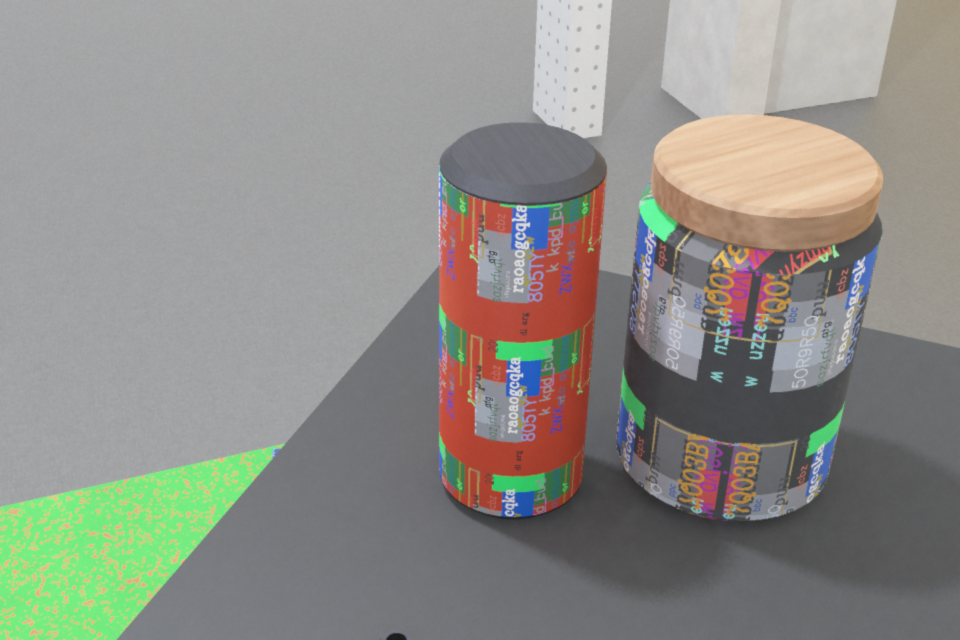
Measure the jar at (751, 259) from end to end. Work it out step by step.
Real size ≈ 14.2 cm
Opposite edges: (694, 514), (783, 118)
Size in the image = √((783 - 694)² + (514 - 118)²) = 406 px
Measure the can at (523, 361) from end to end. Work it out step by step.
Real size ≈ 13.8 cm
Opposite edges: (523, 122), (523, 518)
Size in the image = 518 - 122 = 396 px
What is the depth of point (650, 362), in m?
0.424
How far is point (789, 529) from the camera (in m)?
0.443
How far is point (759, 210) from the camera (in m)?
0.376
